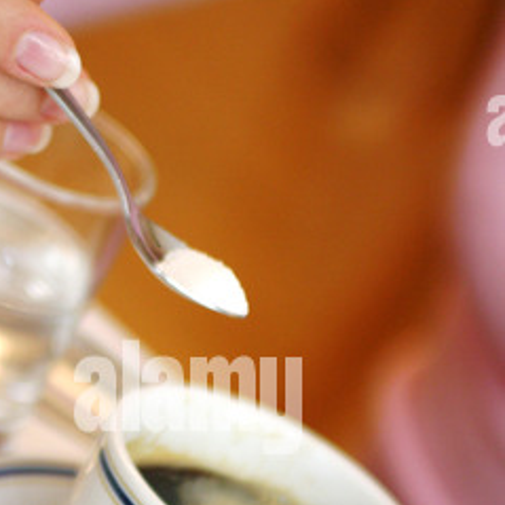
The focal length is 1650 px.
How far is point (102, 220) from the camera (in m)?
0.49
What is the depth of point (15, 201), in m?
0.50
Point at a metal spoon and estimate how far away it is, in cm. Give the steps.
Location: (157, 239)
Opposite edges: (49, 89), (239, 318)
Size in pixels = √((239 - 49)² + (318 - 89)²) = 298 px
Physical size ≈ 7.3 cm
Distance = focal length × physical size / size in pixels = 1650 × 7.3 / 298 = 40.4 cm
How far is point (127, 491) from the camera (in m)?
0.37
